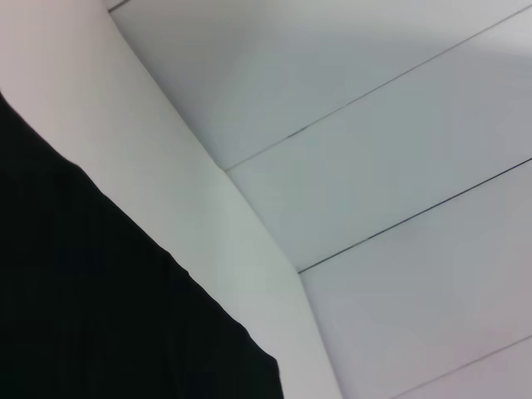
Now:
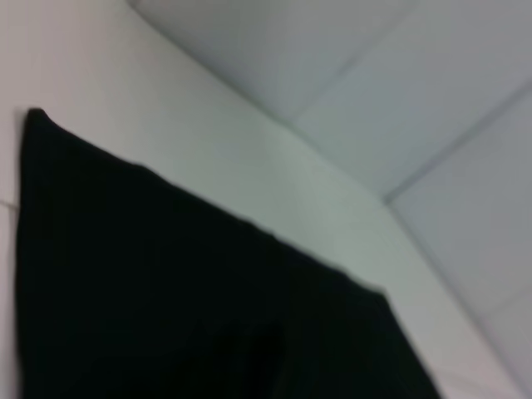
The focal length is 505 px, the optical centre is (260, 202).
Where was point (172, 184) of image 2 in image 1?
[103, 194]
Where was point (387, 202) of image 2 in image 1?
[299, 273]
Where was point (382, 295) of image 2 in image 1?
[274, 363]
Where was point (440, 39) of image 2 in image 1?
[382, 138]
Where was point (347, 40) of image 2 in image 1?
[302, 113]
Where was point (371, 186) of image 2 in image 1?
[289, 253]
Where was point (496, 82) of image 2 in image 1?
[420, 190]
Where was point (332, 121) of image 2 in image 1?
[269, 182]
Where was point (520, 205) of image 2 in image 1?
[416, 306]
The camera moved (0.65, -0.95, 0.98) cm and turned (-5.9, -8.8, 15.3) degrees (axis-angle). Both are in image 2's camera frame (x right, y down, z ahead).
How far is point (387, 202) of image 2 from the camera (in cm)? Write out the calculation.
Same point in image 1: (299, 273)
Lens distortion: small
Corrected for the turn = (299, 273) rotated by (5.9, 8.8, -15.3) degrees = (388, 199)
Shift in y = 199 - 202 = -3 px, too small to triangulate
Depth ≈ 120.3 cm
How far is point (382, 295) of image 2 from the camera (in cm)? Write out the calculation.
Same point in image 1: (274, 363)
Lens distortion: small
Corrected for the turn = (274, 363) rotated by (5.9, 8.8, -15.3) degrees = (386, 291)
Shift in x = 386 - 382 = 4 px, too small to triangulate
Depth ≈ 70.1 cm
